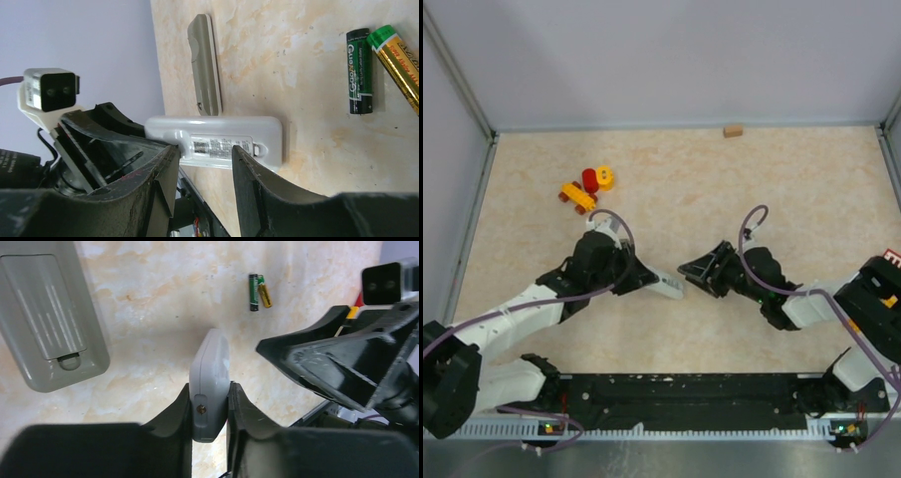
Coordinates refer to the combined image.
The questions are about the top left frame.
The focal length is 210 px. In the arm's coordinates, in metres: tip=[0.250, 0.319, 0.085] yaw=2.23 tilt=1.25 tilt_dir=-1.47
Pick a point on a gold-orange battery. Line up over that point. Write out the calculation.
Gold-orange battery: pixel (401, 62)
Spot straight below the gripper: (271, 137)
Error right in the picture ≈ 0.069 m
Error up in the picture ≈ 0.063 m
Picture right, in the arm's axes = (cos(yaw), sin(yaw)) = (cos(2.23), sin(2.23)) = (-0.612, 0.790)
Picture up, in the arm's axes = (-sin(yaw), cos(yaw)) = (-0.790, -0.612)
Move = error right × picture right + error up × picture up = 0.069 × (-0.612, 0.790) + 0.063 × (-0.790, -0.612) = (-0.092, 0.016) m
New position = tip + move = (0.250, 0.319) + (-0.092, 0.016) = (0.158, 0.335) m
Distance to move = √((-0.092)² + 0.016²) = 0.093 m
Lined up before the move (within 0.02 m)? 0.093 ≥ 0.02, so no
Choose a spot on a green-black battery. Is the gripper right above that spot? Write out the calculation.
Green-black battery: pixel (359, 72)
Spot straight below the gripper: (271, 137)
Error right in the picture ≈ 0.053 m
Error up in the picture ≈ 0.058 m
Picture right, in the arm's axes = (cos(yaw), sin(yaw)) = (cos(2.23), sin(2.23)) = (-0.612, 0.790)
Picture up, in the arm's axes = (-sin(yaw), cos(yaw)) = (-0.790, -0.612)
Move = error right × picture right + error up × picture up = 0.053 × (-0.612, 0.790) + 0.058 × (-0.790, -0.612) = (-0.078, 0.006) m
New position = tip + move = (0.250, 0.319) + (-0.078, 0.006) = (0.172, 0.325) m
Distance to move = √((-0.078)² + 0.006²) = 0.078 m
Lined up (within 0.02 m)? 0.078 ≥ 0.02, so no
